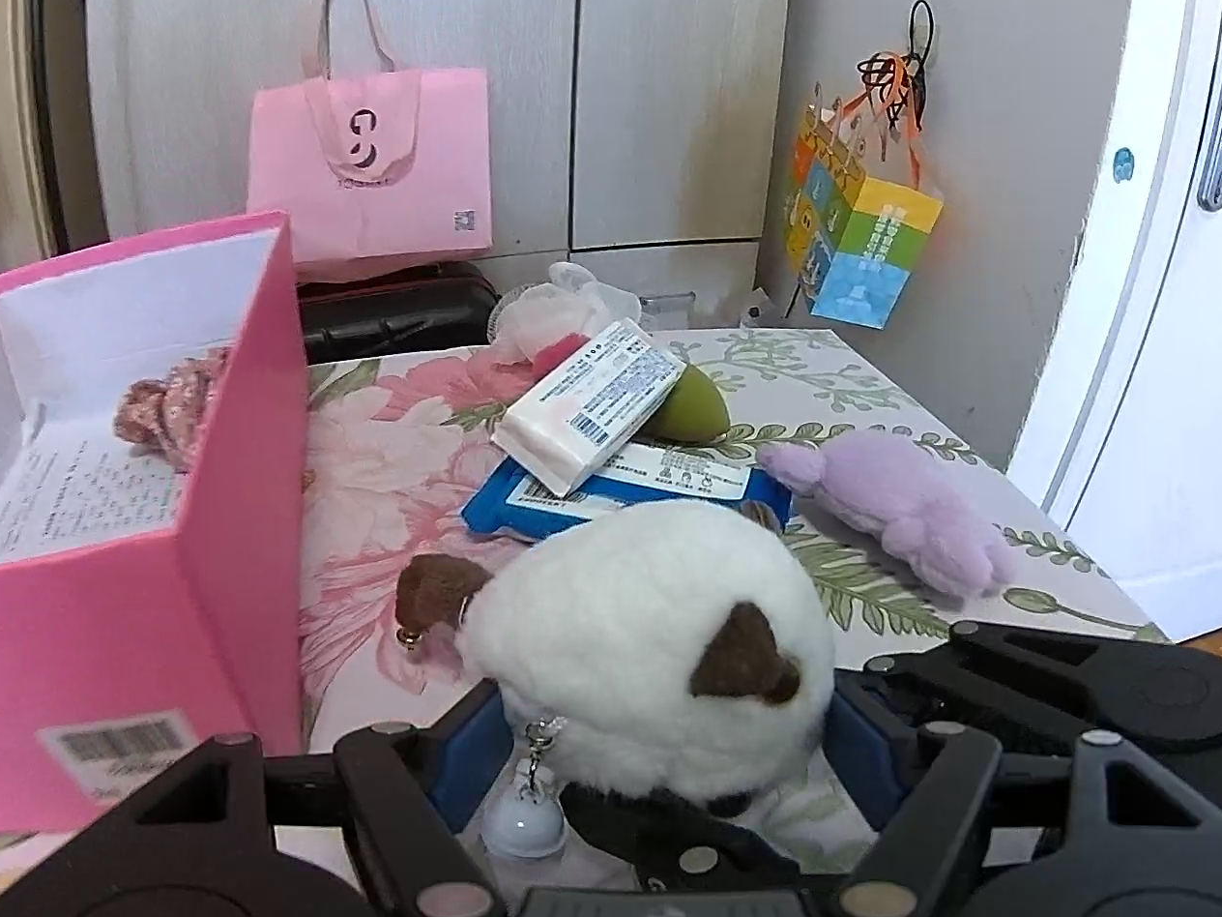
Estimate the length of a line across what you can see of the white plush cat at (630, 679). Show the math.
Actual span ≈ 5.7 cm
Endpoints: (592, 520), (658, 792)
Span in pixels = √((658 − 592)² + (792 − 520)²) = 280 px
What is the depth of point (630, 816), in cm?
14.4
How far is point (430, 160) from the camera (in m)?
0.783
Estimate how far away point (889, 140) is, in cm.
76.3
